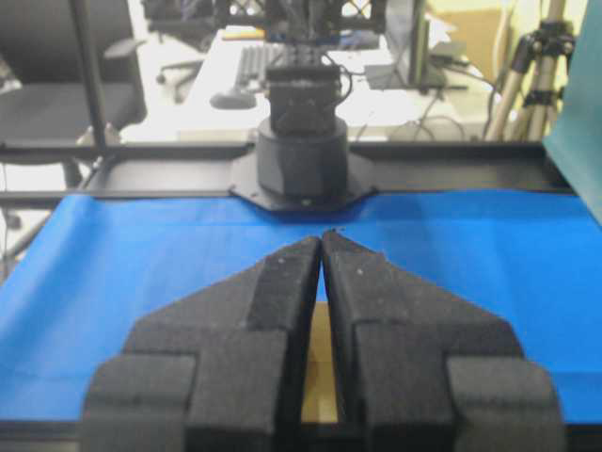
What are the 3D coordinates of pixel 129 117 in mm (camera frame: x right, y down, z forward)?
(-486, -339, 1772)

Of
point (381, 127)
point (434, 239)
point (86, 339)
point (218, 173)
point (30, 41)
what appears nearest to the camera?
point (86, 339)

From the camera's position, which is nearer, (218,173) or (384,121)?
(218,173)

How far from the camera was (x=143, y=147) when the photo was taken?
83.2cm

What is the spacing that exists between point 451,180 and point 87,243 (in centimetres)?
42.4

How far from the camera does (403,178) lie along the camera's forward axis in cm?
74.6

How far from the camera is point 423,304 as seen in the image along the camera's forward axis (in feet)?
0.323

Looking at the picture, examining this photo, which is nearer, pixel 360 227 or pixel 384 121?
pixel 360 227

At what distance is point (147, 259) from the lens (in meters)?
0.602

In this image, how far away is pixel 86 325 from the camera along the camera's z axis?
51.5 centimetres

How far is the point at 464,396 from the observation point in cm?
7.8

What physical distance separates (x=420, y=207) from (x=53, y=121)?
1314 millimetres

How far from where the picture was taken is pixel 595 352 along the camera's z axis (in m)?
0.461

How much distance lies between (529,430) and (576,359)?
422mm

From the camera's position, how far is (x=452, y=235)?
610 mm

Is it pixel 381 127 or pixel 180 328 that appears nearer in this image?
pixel 180 328

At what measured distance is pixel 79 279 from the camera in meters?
0.573

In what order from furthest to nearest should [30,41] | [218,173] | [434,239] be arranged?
[30,41] > [218,173] > [434,239]

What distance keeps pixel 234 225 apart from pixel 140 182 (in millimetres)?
178

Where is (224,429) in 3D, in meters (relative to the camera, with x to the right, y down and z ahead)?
(-0.010, 0.026, 0.080)

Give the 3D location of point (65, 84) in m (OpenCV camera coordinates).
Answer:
(-0.740, -0.479, 1.951)

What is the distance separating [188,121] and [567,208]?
777 millimetres

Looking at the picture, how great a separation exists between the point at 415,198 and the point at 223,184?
9.27 inches
